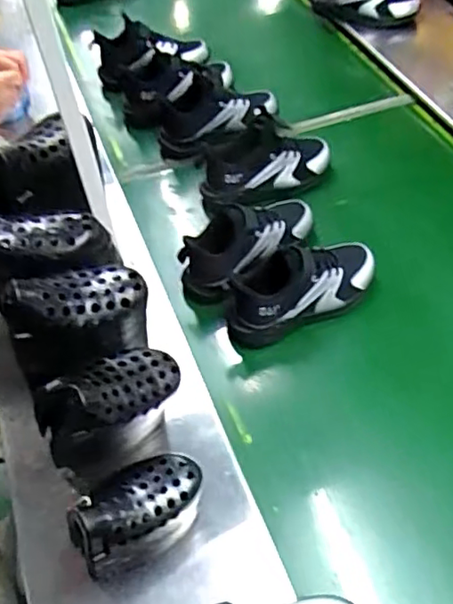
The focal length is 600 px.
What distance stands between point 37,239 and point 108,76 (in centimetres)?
66.6

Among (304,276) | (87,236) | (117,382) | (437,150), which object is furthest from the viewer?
(437,150)

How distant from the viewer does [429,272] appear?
0.823 meters

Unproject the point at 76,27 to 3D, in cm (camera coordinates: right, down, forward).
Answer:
(-38.9, -71.5, 161.1)

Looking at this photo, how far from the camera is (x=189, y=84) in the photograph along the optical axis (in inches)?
40.76

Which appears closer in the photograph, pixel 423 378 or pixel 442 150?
pixel 423 378

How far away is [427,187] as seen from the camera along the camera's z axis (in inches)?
36.14

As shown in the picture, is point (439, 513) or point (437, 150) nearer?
point (439, 513)

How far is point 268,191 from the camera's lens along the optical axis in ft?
3.093

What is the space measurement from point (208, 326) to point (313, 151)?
323 millimetres

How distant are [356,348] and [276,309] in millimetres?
134

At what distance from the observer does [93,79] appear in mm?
1258

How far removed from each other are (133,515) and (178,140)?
2.243 ft

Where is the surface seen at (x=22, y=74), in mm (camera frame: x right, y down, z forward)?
(-357, -400, 1090)

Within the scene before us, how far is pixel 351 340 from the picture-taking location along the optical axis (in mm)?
795

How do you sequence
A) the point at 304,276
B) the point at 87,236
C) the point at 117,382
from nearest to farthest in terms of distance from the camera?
the point at 117,382
the point at 87,236
the point at 304,276

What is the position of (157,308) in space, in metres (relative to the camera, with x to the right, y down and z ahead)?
(-0.088, 0.009, 0.766)

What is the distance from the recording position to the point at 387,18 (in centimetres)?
119.6

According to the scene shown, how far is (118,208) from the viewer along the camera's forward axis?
0.879 meters

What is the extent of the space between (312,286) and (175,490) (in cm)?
32.7

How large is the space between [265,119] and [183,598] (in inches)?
25.61

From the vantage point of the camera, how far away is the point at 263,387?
80.8cm

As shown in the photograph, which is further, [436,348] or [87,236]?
[436,348]
